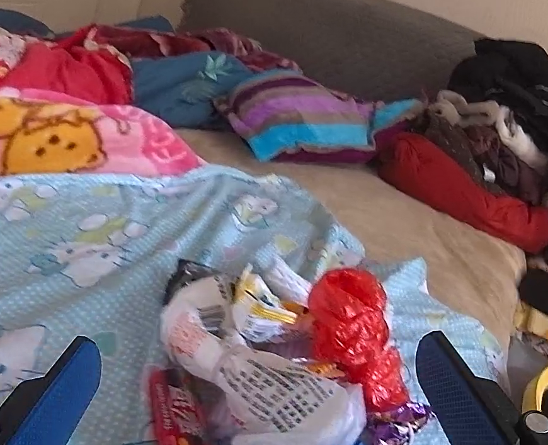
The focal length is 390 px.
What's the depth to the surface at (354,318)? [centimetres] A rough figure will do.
25 cm
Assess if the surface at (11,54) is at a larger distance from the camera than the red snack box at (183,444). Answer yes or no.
yes
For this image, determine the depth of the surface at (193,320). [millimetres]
244 mm
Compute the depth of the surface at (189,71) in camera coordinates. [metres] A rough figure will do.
0.86 m
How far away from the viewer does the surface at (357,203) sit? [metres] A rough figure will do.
0.75 m
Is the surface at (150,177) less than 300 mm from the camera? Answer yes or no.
no
